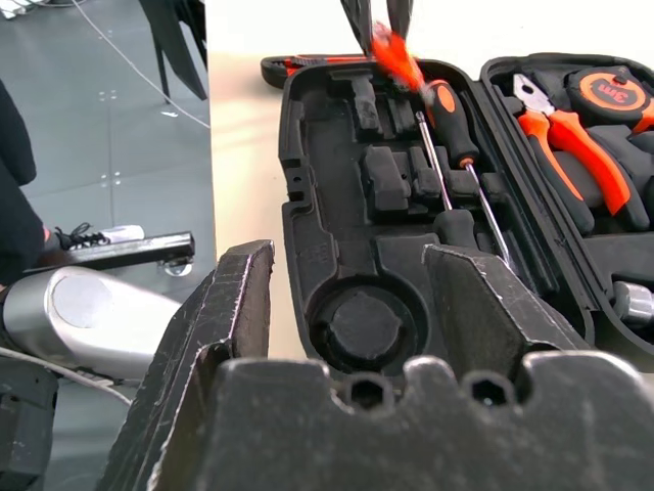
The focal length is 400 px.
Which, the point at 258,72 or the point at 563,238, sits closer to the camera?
the point at 563,238

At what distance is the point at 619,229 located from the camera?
0.791 feet

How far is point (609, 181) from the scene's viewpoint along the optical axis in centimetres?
24.9

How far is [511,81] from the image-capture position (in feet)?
1.025

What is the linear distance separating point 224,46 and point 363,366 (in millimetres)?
326

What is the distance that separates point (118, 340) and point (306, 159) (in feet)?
0.842

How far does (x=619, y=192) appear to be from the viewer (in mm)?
244

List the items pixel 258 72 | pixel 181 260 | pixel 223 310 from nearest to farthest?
1. pixel 223 310
2. pixel 258 72
3. pixel 181 260

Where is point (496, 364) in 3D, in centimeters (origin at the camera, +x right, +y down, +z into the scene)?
(2.8, 2.0, 6.7)

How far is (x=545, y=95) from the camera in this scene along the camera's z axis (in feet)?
0.974

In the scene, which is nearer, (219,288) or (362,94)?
(219,288)

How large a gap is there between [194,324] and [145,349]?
36.4cm

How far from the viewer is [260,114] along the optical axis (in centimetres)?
32.0

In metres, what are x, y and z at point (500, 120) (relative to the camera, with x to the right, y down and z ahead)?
(0.119, -0.084, 0.276)

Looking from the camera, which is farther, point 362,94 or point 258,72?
point 258,72

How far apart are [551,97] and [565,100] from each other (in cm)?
1.1

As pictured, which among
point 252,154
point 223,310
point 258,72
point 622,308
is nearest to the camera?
point 223,310

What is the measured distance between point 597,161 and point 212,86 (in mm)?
292

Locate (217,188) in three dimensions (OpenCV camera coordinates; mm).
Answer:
(-72, -37, 275)

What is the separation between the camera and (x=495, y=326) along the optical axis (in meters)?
0.067

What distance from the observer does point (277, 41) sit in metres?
0.384

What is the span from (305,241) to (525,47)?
0.319m

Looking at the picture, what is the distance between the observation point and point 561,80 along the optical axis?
0.313 meters
